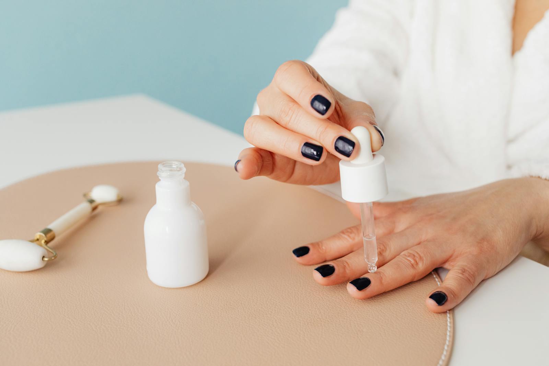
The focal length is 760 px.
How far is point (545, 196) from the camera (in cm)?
59.4
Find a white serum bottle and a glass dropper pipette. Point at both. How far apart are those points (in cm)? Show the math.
White serum bottle: pixel (175, 233), depth ≈ 49.8 cm
Glass dropper pipette: pixel (364, 189), depth ≈ 48.2 cm
Difference across the image ≈ 12.6 cm
Depth difference = 49.8 - 48.2 = 1.6 cm
Straight-line distance = √(difference across the image² + depth difference²) = √(12.6² + 1.6²) = 12.7 cm
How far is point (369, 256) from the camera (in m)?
0.523
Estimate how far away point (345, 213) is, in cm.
62.8
